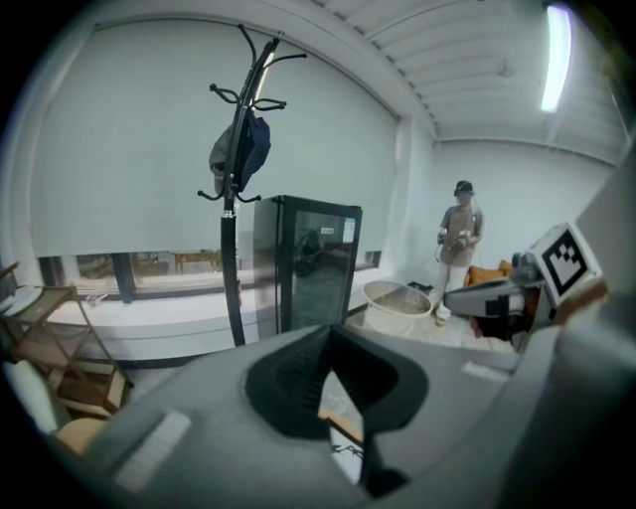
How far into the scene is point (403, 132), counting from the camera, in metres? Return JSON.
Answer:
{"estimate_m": 1.46}
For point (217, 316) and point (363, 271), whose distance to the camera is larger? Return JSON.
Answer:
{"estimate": "point (363, 271)"}
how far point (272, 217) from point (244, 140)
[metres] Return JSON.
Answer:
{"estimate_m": 0.26}
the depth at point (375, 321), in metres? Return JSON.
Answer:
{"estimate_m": 1.21}
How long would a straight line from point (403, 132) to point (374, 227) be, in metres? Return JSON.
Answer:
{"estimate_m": 1.31}
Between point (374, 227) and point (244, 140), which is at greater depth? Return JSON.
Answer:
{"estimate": "point (374, 227)"}
